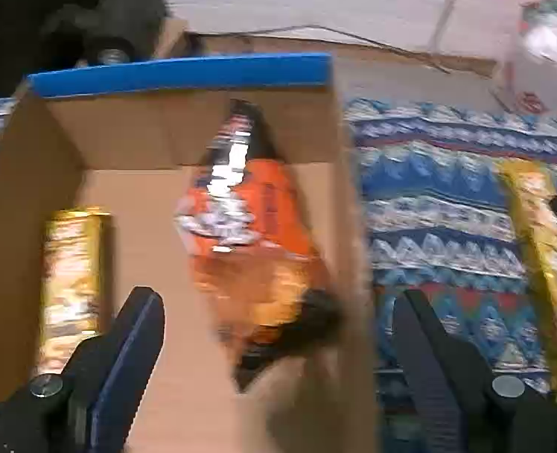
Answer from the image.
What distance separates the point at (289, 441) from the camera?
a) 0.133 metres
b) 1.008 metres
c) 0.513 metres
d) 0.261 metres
d)
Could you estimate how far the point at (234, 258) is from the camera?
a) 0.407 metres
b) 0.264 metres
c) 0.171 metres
b)
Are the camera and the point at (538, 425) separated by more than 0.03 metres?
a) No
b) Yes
b)
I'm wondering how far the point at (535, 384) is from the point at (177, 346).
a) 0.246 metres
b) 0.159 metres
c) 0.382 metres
a)
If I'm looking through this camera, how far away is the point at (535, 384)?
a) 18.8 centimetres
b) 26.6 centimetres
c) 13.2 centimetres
b)
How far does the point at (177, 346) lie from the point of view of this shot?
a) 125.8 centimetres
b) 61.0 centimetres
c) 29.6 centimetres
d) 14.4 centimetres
c)
